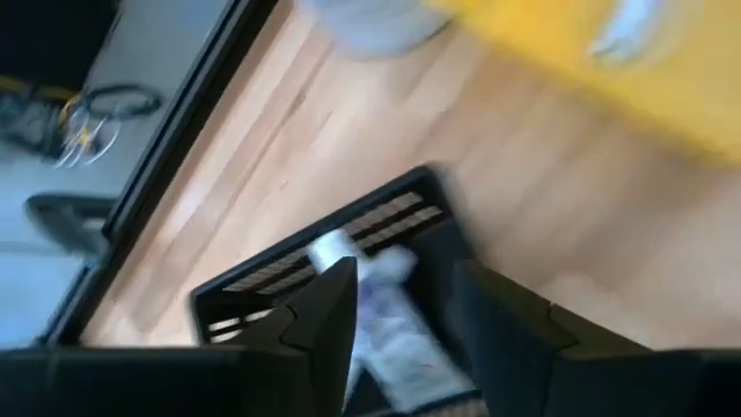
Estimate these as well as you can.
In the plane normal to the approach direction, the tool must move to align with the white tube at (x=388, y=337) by zero centimetres to the left and six centimetres down.
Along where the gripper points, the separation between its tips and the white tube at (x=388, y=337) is four centimetres.
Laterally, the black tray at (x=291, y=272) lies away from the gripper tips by six centimetres to the left.
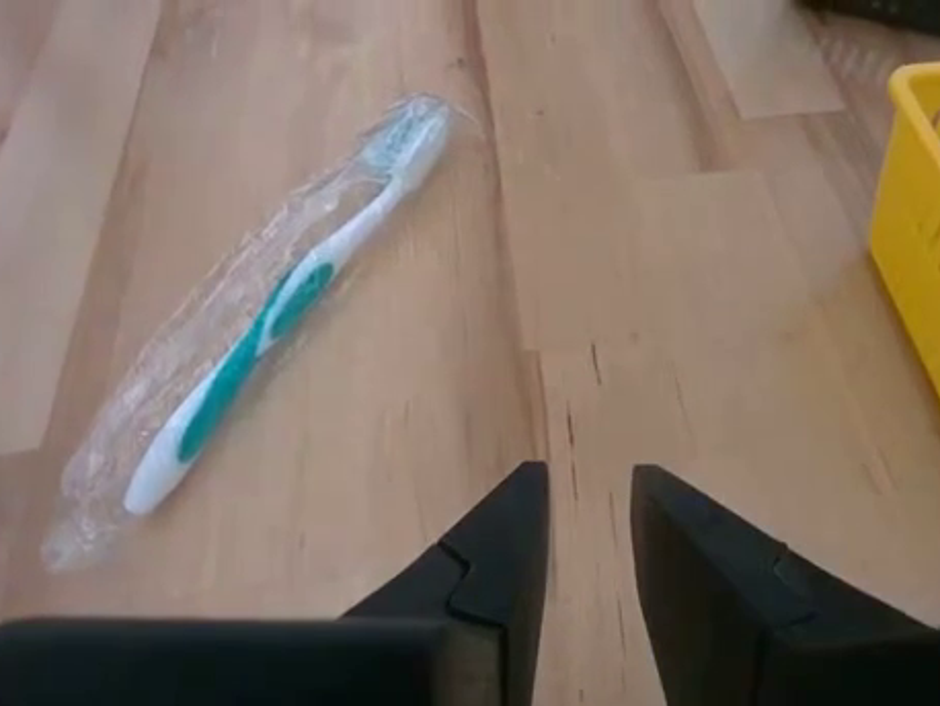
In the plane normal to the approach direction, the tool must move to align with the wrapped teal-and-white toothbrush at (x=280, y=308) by nine centimetres to the left and zero centimetres up.
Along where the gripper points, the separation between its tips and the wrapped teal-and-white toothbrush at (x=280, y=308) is ten centimetres.
